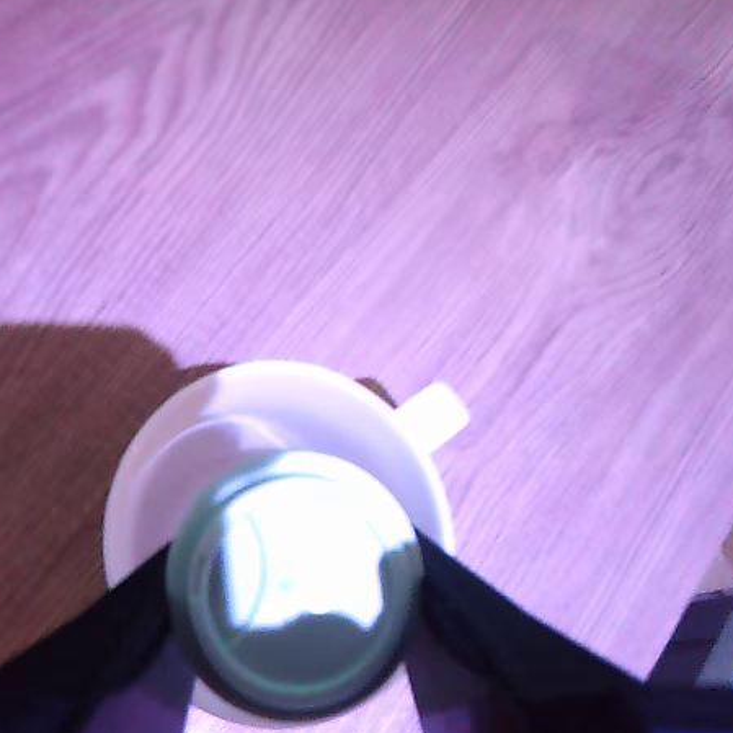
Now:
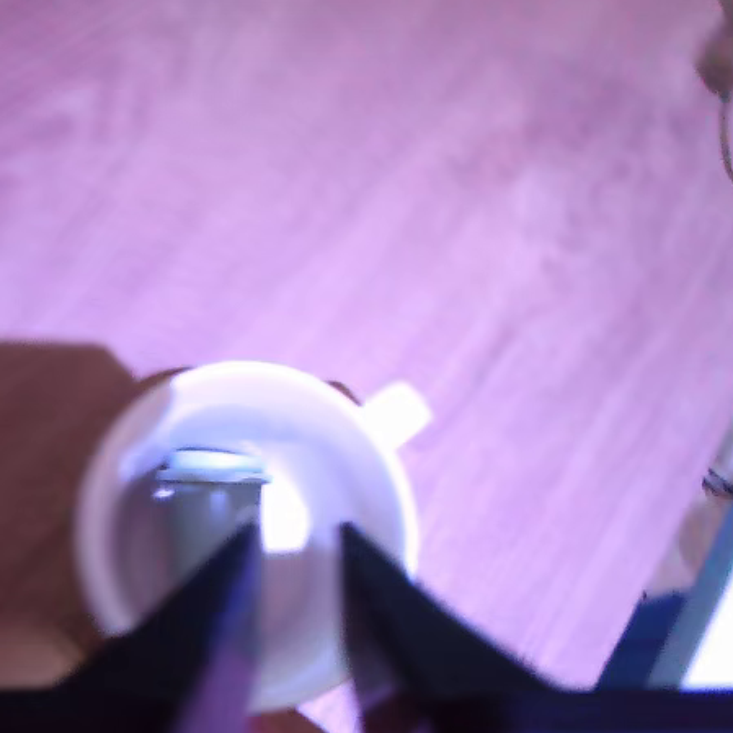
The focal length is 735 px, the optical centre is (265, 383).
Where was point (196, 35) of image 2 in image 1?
[231, 22]
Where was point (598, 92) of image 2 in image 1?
[648, 78]
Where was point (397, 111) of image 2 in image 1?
[437, 99]
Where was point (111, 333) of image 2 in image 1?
[141, 327]
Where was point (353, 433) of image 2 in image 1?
[388, 432]
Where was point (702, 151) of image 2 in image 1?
out of view
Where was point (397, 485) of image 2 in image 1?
[434, 488]
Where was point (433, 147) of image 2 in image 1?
[474, 136]
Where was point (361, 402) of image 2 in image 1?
[396, 404]
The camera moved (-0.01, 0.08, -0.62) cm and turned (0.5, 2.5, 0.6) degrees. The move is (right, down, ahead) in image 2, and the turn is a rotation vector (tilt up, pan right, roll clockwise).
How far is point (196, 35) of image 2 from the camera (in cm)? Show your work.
Match in image 1: (231, 22)
Lens distortion: small
With the camera's turn undone = (231, 22) rotated by (-0.5, -2.5, -0.6) degrees = (195, 29)
Parallax in y = 29 − 35 = -6 px, too small to triangulate
Depth ≈ 31.1 cm
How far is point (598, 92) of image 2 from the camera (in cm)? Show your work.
Match in image 1: (648, 78)
Lens distortion: small
With the camera's turn undone = (648, 78) rotated by (-0.5, -2.5, -0.6) degrees = (604, 88)
Parallax in x = 604 − 598 = 6 px, too small to triangulate
Depth ≈ 34.2 cm
